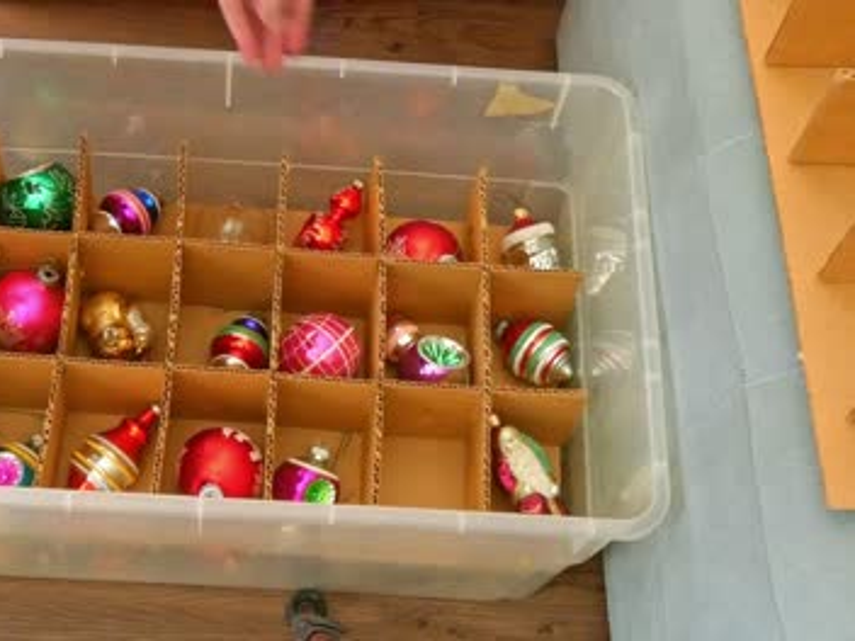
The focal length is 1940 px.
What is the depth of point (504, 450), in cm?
142.8
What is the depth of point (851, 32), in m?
1.27
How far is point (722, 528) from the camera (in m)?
1.29
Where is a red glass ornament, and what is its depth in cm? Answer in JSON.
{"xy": [112, 455], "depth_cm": 141.0}
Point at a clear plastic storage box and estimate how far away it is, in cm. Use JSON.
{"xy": [217, 265], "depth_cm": 147.9}
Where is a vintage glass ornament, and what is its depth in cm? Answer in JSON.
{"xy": [525, 472], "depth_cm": 141.9}
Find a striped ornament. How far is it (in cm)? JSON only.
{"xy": [321, 348], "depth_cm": 143.5}
